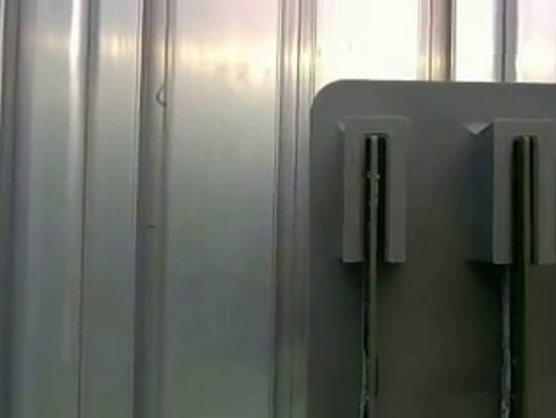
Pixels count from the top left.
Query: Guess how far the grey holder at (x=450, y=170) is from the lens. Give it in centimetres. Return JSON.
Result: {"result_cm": 18.6}
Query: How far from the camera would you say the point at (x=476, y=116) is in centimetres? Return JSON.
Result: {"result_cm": 18.7}
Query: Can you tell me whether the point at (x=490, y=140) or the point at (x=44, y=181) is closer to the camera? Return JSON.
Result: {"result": "point at (x=490, y=140)"}
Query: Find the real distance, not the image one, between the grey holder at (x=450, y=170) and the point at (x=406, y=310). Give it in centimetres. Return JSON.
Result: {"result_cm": 4.0}
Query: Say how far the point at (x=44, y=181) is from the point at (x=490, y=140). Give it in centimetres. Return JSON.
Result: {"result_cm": 12.4}
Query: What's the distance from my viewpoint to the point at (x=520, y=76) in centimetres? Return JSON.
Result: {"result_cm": 19.3}
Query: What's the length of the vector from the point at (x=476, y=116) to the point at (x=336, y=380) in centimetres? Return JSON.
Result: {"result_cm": 8.2}
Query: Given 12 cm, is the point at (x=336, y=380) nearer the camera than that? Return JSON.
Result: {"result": false}
